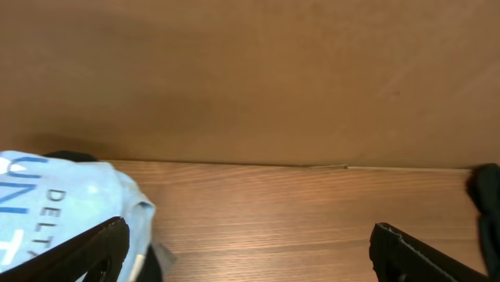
**Question:** I want to know how far the blue fabric near [61, 194] is from the camera. [cm] Tell me briefly.
**Answer:** Somewhere near 27.6 cm.

**Question:** Could you work out how far sideways the hand needs to shift to line up with the blue fabric near [61, 194] in cm? Tell me briefly.
**Answer:** Maybe 20.7 cm to the left.

